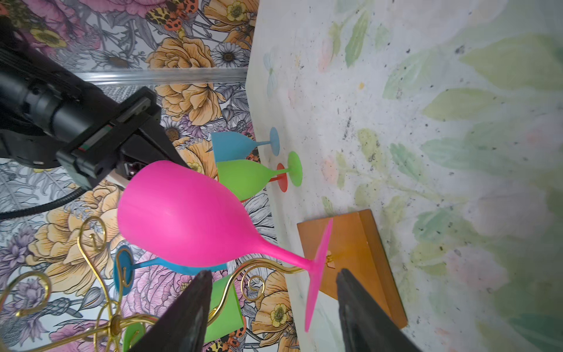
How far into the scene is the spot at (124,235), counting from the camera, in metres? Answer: 0.171
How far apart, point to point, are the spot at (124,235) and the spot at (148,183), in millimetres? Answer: 50
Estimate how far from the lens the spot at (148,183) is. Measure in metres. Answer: 0.163
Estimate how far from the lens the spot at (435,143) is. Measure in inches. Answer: 6.5
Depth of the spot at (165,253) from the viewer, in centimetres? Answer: 16.2
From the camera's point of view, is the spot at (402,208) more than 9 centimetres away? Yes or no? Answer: Yes
